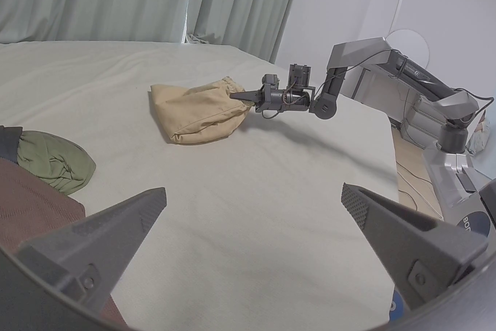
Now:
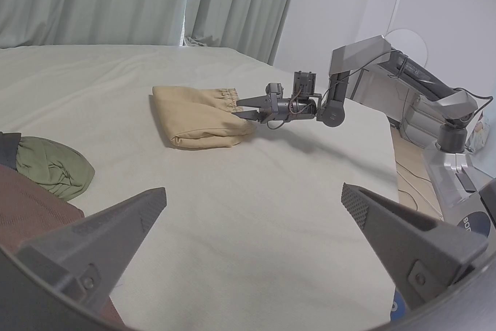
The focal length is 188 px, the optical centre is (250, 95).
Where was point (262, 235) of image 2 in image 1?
[261, 232]
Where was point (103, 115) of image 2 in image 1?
[104, 110]
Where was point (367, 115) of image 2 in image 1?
[366, 112]
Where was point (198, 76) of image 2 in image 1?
[199, 73]
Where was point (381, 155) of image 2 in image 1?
[381, 153]
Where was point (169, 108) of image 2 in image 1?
[171, 104]
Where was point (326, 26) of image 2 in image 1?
[328, 26]
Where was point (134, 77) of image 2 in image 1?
[136, 73]
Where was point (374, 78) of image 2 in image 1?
[375, 78]
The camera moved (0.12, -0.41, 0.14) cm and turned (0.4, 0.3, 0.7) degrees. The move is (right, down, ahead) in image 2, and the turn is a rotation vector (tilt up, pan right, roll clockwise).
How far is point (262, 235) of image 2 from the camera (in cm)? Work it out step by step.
Same point in image 1: (261, 232)
Lens distortion: too large to triangulate
Depth ≈ 23.8 cm
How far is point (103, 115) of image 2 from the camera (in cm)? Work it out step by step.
Same point in image 1: (104, 110)
Lens distortion: too large to triangulate
Depth ≈ 37.2 cm
